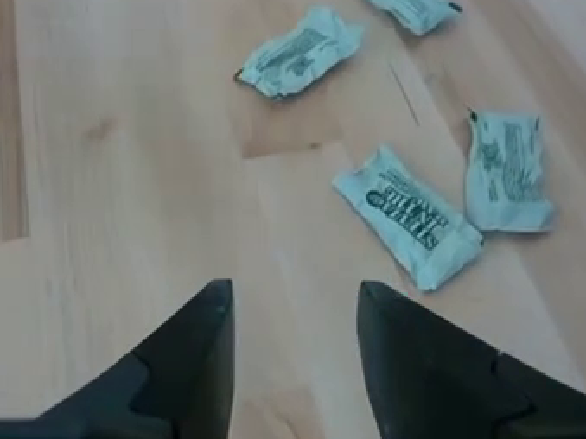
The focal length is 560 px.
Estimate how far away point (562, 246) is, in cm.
20.9
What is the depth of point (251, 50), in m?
0.259
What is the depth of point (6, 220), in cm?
21.8
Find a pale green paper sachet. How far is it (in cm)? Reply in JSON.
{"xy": [427, 235], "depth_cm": 20.7}
